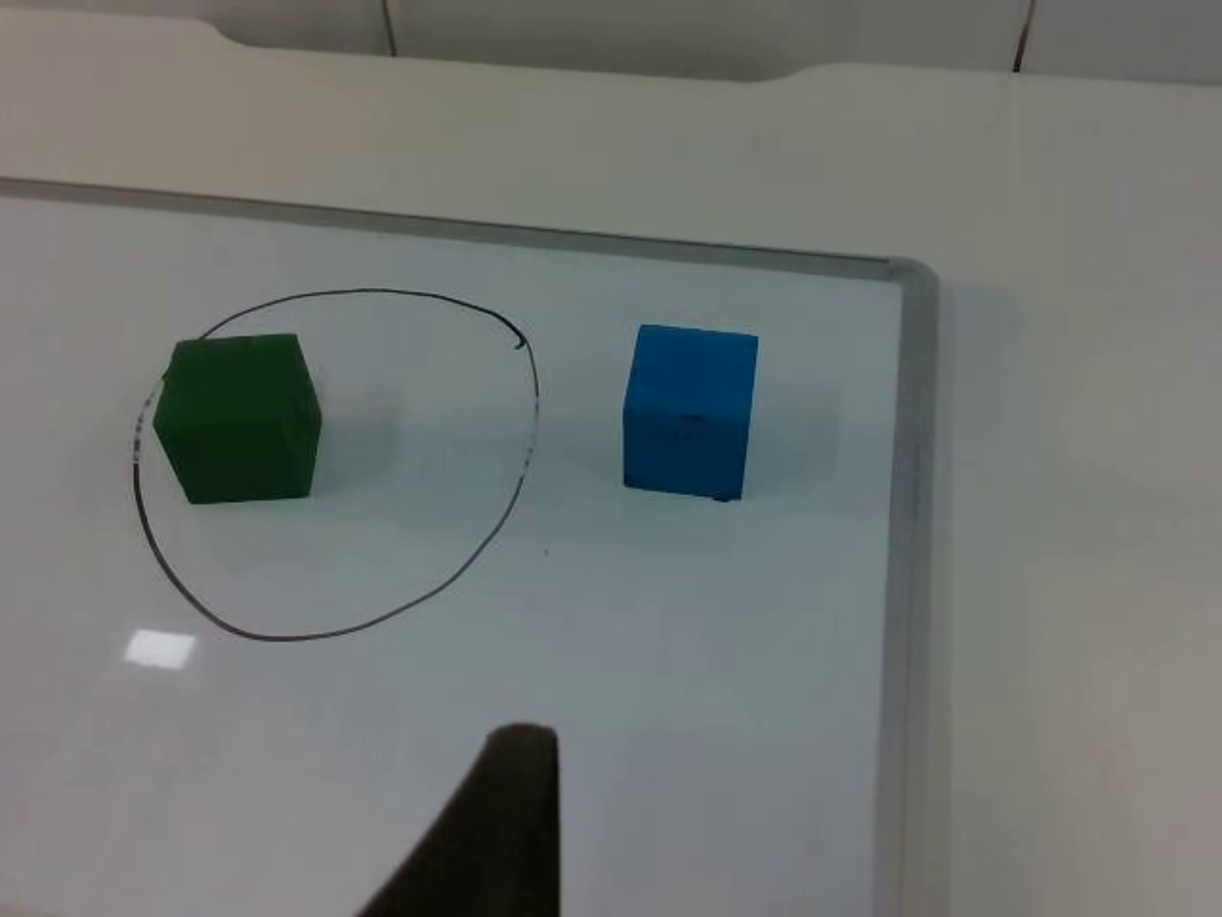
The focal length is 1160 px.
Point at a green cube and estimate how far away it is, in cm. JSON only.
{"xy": [239, 415], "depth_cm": 44.8}
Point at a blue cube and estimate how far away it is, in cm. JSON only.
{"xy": [688, 407], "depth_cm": 43.9}
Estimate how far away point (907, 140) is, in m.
0.642
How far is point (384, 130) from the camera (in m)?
0.676
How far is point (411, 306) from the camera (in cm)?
56.5
